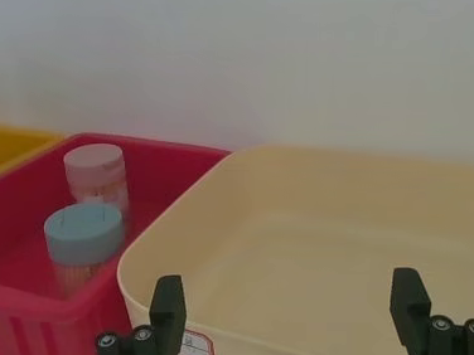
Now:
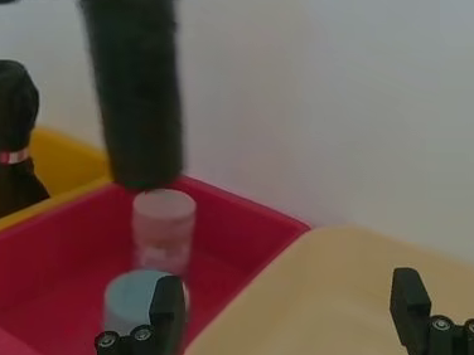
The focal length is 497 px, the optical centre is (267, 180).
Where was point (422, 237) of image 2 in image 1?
[330, 138]
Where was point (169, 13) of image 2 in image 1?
moved
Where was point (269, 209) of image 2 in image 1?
[193, 146]
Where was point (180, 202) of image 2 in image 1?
[108, 150]
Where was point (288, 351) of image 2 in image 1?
[230, 261]
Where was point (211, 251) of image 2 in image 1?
[150, 197]
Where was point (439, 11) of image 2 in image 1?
out of view
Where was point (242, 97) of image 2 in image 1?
[146, 48]
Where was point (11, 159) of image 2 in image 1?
out of view
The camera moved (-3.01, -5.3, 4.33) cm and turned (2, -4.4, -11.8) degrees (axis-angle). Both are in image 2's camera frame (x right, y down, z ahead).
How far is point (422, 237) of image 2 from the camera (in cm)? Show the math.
Same point in image 1: (330, 138)
Lens distortion: small
Without the rotation = (330, 138) rotated by (-2, 4.4, 11.8) degrees = (374, 173)
Parallax in y = 173 − 237 = -64 px
Pixels from centre = 173 − 180 = -7 px
Depth = (focal length × move down − pixels from centre × move ahead) ÷ parallax = (497 × (-5.3) − (-7) × 4.33) ÷ (-64) = (-2634.1 − (-30.31)) ÷ (-64) = -2603.79 ÷ (-64) = 40.7 cm
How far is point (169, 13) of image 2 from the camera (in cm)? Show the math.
Same point in image 1: it moved, so can't triangulate
Depth by eye ≈ 21.3 cm
